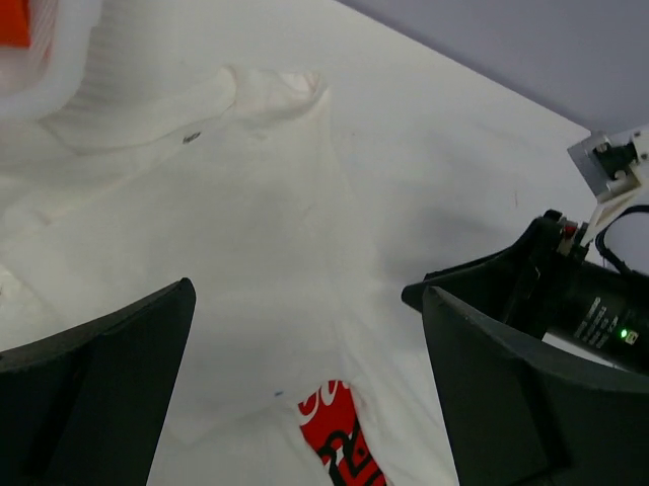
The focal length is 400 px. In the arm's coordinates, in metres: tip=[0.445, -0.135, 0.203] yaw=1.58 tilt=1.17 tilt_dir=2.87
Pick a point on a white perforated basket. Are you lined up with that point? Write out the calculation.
White perforated basket: at (42, 75)
Where the gripper would land if it went straight down: (186, 309)
Error right in the image ≈ -0.101 m
Error up in the image ≈ 0.107 m
Image right, in the arm's axes = (cos(yaw), sin(yaw)) = (cos(1.58), sin(1.58)) = (-0.009, 1.000)
Image up, in the arm's axes = (-sin(yaw), cos(yaw)) = (-1.000, -0.009)
Move = error right · image right + error up · image up = -0.101 · (-0.009, 1.000) + 0.107 · (-1.000, -0.009) = (-0.106, -0.102) m
New position = tip + move = (0.445, -0.135) + (-0.106, -0.102) = (0.339, -0.237) m
Distance to move = √((-0.106)² + (-0.102)²) = 0.147 m
Lined up (within 0.02 m)? 0.147 ≥ 0.02, so no
